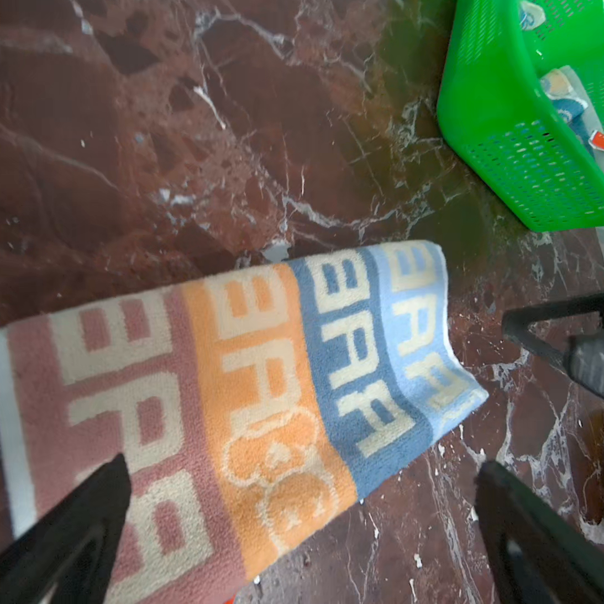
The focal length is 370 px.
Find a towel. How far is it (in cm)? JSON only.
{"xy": [266, 384], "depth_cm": 19.1}
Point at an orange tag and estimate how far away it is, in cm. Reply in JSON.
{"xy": [602, 142], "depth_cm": 41.2}
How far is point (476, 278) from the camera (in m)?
0.35
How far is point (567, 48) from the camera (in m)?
0.52
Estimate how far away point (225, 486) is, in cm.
16.7
